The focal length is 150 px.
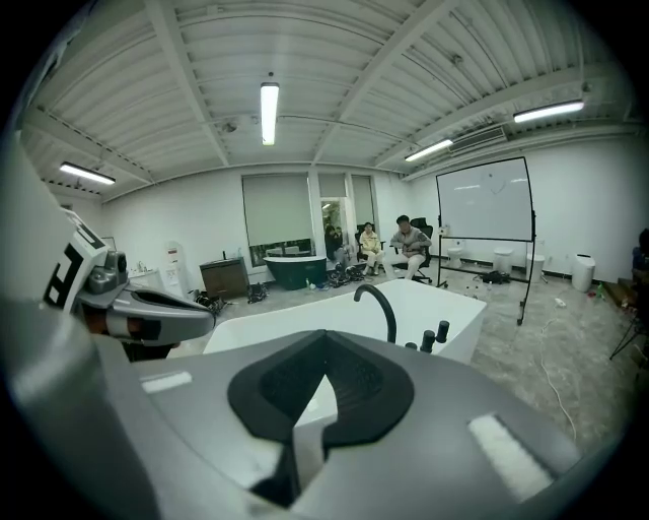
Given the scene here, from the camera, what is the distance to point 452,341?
480mm

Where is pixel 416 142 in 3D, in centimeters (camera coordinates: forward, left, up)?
(229.0, -167.5, 217.8)

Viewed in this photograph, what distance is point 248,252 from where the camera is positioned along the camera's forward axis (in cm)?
306.6

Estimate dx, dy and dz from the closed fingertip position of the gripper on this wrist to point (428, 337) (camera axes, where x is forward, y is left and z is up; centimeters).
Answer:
(33.2, -35.2, -22.6)

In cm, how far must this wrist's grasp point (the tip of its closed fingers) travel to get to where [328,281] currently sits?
299.2

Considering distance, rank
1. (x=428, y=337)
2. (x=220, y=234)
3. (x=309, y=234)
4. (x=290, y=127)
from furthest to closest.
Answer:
1. (x=309, y=234)
2. (x=220, y=234)
3. (x=290, y=127)
4. (x=428, y=337)

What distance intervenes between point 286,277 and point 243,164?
2419mm

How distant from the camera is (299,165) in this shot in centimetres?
317.2

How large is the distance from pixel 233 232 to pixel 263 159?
1615 mm

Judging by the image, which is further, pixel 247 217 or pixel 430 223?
pixel 430 223

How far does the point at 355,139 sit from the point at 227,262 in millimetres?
3367

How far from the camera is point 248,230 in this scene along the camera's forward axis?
307.0 cm

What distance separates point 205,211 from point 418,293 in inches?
149.41

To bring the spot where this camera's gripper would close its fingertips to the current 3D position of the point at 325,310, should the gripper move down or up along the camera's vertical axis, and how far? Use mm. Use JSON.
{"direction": "down", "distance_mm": 315}

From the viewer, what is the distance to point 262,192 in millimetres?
3053

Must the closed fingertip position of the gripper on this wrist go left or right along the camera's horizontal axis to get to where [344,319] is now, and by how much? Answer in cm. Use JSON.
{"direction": "right", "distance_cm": 12.1}

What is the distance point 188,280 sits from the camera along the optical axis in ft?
8.53

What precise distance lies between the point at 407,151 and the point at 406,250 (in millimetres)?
2603

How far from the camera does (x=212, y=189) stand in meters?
2.61

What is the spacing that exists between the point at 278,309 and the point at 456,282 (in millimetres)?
2875

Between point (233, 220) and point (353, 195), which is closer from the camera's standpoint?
point (233, 220)

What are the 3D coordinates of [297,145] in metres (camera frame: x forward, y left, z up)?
(2.600, 0.606, 2.180)

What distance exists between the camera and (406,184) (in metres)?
4.14

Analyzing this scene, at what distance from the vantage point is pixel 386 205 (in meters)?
4.00

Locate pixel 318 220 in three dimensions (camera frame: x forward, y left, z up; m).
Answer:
(3.527, 0.223, 0.840)

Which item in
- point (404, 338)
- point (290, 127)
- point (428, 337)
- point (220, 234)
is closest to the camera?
point (428, 337)

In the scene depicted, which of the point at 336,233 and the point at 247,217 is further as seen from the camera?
the point at 336,233
